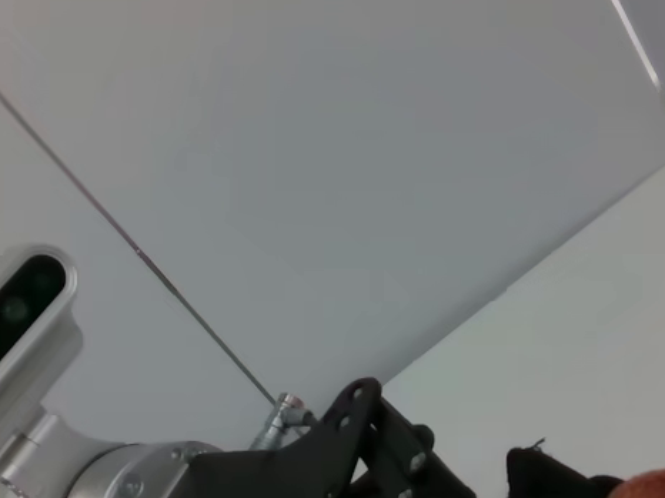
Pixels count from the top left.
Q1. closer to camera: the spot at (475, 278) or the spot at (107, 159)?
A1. spot at (107, 159)

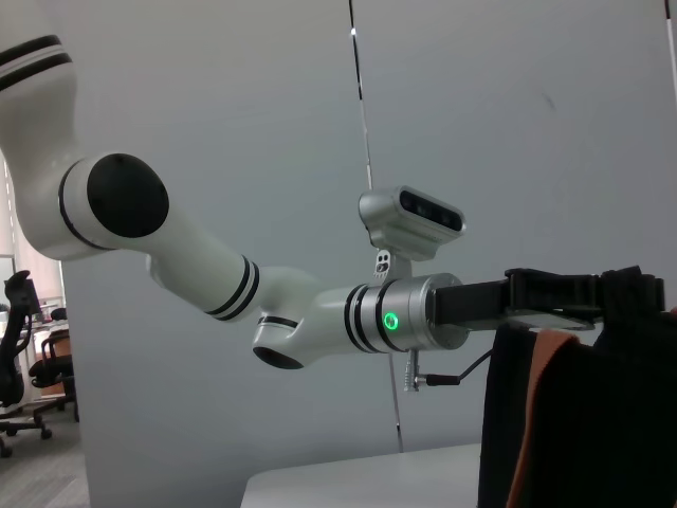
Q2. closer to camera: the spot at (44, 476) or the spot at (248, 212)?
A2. spot at (248, 212)

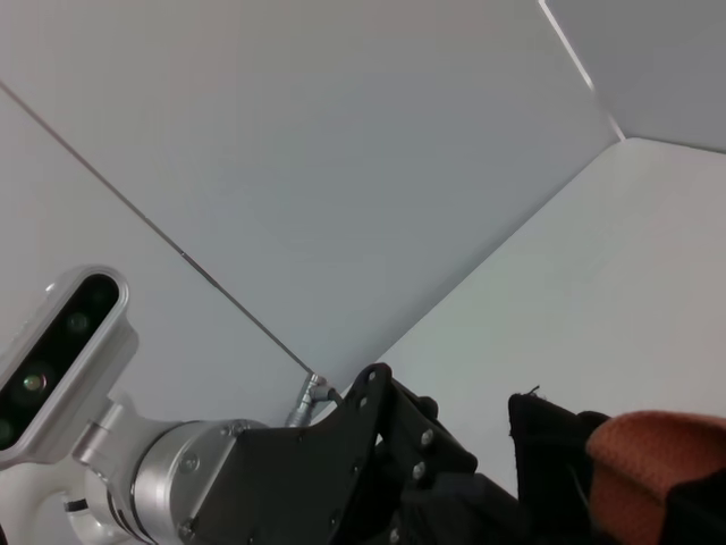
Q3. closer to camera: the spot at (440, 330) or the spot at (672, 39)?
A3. spot at (672, 39)

